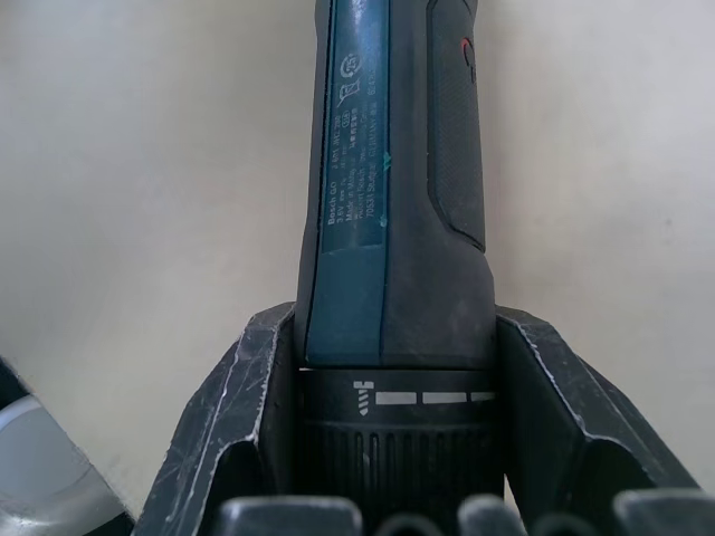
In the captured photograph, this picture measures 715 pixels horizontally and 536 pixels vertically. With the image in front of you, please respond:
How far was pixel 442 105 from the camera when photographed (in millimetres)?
82

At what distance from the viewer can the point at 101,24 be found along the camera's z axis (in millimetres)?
157

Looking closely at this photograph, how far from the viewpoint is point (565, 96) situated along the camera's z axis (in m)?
0.119

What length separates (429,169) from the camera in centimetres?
7.7

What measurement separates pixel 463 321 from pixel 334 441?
28 millimetres

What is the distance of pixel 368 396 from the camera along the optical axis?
6.8 cm

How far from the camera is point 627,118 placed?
11.5 centimetres

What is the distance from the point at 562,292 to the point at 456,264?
0.051 metres

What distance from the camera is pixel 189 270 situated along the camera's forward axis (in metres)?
0.134

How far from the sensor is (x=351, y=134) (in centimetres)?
8.0

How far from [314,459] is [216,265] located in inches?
3.08

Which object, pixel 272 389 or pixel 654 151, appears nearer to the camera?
pixel 272 389

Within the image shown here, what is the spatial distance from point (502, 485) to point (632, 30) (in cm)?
12.2

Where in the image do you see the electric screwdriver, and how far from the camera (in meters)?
[397, 190], 0.075 meters

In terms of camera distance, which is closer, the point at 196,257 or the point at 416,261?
the point at 416,261

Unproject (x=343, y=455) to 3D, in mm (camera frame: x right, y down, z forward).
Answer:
(-2, 29, 68)

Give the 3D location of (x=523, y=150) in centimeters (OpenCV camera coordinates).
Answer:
(4.5, -3.2, 11.8)
